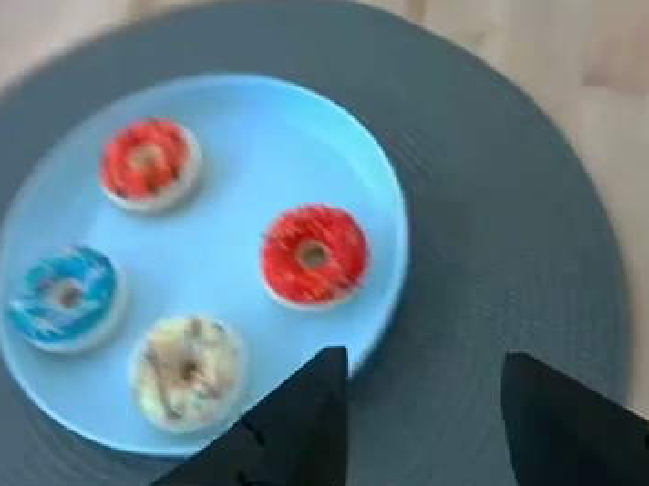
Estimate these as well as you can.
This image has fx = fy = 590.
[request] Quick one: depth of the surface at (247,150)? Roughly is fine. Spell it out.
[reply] two hundred ninety millimetres
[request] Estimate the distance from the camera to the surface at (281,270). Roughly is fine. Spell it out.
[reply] two hundred forty-three millimetres
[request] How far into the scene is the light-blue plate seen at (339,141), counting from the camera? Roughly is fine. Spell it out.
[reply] two hundred eighty-five millimetres
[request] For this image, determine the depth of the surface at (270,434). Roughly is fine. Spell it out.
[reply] seventy-one millimetres
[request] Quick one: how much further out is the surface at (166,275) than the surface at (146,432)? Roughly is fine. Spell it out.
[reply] forty millimetres
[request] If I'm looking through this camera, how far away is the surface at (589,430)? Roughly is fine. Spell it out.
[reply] seventy-one millimetres
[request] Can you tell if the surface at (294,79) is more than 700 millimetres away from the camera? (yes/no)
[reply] no
